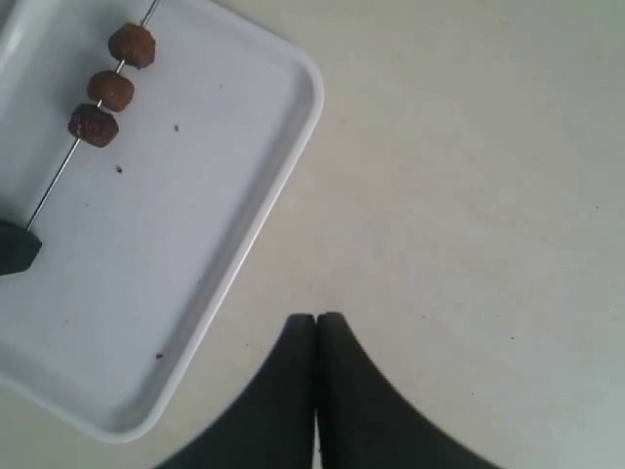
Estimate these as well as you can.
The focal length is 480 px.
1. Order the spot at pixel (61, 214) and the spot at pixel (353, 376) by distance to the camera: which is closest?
the spot at pixel (353, 376)
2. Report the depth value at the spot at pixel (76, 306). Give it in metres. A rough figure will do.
0.30 m
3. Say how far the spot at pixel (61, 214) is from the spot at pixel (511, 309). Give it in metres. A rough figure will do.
0.28 m
